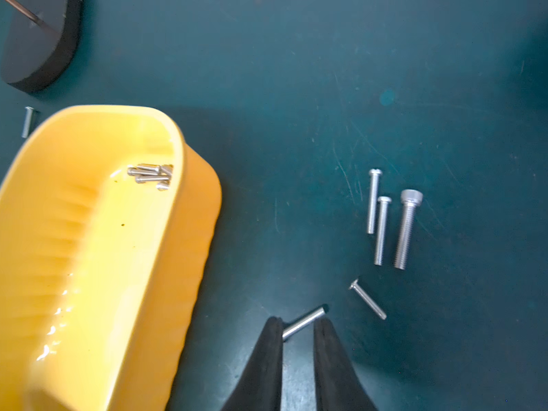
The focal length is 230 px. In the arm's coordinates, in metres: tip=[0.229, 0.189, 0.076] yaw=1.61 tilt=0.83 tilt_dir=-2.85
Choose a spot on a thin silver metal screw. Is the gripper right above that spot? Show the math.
Thin silver metal screw: at (375, 172)
Spot straight below the gripper: (314, 316)
Offset right in the image ≈ 0.049 m
Offset up in the image ≈ 0.093 m
Image right, in the arm's axes = (cos(yaw), sin(yaw)) = (cos(1.61), sin(1.61)) = (-0.039, 0.999)
Image up, in the arm's axes = (-sin(yaw), cos(yaw)) = (-0.999, -0.039)
Move = offset right · image right + offset up · image up = 0.049 · (-0.039, 0.999) + 0.093 · (-0.999, -0.039) = (-0.095, 0.045) m
New position = tip + move = (0.229, 0.189) + (-0.095, 0.045) = (0.134, 0.234) m
Length of the move = √((-0.095)² + 0.045²) = 0.105 m
Lined up (within 0.02 m)? 0.105 ≥ 0.02, so no
